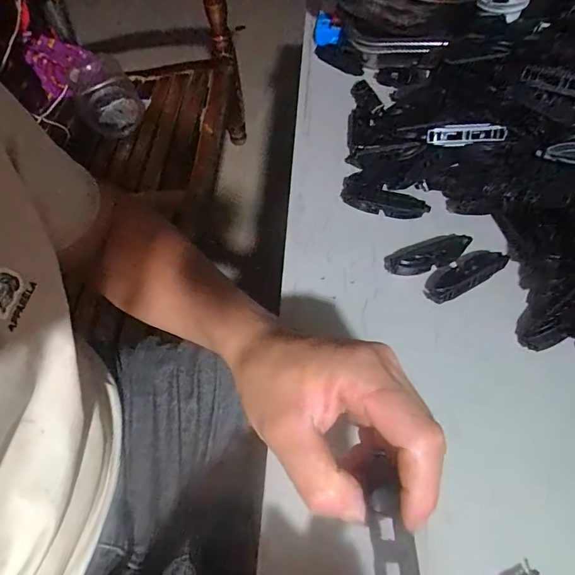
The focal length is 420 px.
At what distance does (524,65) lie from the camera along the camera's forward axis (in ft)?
1.385

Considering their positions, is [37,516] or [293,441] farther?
[37,516]

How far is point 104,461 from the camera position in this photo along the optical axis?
35.1cm

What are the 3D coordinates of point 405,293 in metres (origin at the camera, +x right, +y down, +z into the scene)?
(0.106, 0.005, 0.379)

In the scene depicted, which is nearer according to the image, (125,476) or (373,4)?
(125,476)

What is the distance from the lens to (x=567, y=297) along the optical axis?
1.088ft

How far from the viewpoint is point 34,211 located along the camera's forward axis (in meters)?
0.272

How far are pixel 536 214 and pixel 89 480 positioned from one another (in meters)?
0.437

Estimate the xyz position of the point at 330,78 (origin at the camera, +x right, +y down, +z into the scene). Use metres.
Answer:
(0.058, -0.286, 0.579)

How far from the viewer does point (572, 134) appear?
383mm

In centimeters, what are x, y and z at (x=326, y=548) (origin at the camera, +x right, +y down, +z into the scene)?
(2.6, 17.1, 27.8)

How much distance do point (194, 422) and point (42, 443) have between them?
0.140 m

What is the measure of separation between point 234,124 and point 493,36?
34.98 inches

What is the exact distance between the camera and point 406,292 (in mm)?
379

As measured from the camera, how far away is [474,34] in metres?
0.489

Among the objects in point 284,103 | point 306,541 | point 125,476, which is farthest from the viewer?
point 284,103

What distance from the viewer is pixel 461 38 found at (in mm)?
496

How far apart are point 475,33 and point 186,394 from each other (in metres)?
0.516

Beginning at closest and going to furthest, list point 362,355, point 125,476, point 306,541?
point 362,355 → point 306,541 → point 125,476

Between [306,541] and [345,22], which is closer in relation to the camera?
[306,541]

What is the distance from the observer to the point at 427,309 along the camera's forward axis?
1.218 feet

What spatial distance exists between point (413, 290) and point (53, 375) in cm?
29.8
